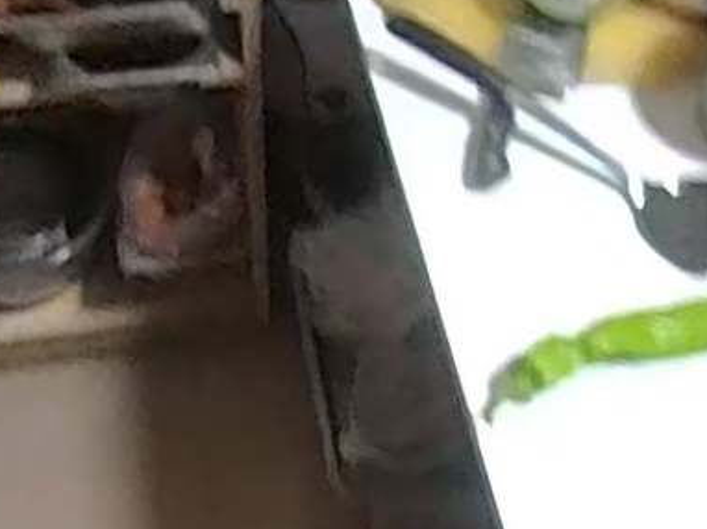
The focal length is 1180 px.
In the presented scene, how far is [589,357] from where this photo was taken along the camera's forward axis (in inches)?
31.06

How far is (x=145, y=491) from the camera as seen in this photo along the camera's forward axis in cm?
151.7

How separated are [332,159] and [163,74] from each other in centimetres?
34.9

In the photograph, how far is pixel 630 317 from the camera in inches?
32.31

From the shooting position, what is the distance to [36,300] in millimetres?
1537

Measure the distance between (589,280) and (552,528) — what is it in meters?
0.197

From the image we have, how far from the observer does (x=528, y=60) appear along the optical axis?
97.5 cm

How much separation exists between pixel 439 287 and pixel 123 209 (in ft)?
2.293

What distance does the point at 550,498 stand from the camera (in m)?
0.754

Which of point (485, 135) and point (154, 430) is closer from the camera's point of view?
point (485, 135)

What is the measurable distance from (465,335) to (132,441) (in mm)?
830

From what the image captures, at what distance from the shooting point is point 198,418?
5.075ft

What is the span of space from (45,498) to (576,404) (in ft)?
3.066

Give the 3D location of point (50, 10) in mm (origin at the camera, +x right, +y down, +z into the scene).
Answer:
(-282, -238, 1090)

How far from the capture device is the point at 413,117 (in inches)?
37.35

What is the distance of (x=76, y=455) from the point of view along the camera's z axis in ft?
5.022

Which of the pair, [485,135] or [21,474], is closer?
[485,135]

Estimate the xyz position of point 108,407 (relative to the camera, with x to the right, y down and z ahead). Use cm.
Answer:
(-32.6, 19.0, 155.6)

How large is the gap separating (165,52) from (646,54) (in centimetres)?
45.8

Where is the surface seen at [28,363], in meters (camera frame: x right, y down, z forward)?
(-0.432, 0.132, 1.556)

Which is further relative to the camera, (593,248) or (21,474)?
(21,474)
